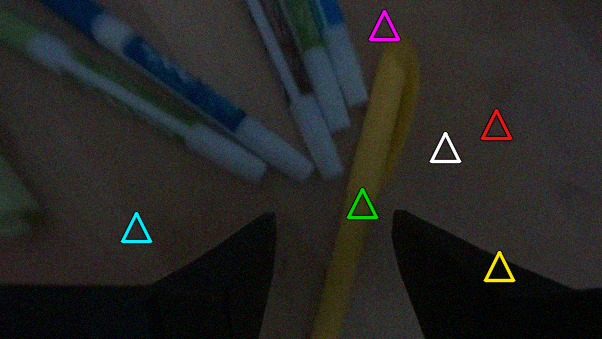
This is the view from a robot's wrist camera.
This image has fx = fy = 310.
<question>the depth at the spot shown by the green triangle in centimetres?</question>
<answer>10.8</answer>
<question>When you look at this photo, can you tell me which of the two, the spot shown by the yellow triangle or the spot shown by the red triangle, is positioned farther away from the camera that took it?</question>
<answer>spot shown by the red triangle</answer>
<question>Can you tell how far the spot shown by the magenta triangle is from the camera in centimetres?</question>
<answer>11.8</answer>
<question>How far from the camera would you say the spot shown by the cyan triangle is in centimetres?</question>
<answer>11.0</answer>
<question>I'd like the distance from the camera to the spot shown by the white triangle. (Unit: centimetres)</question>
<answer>11.7</answer>
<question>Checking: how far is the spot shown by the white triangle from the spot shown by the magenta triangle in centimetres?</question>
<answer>5.3</answer>
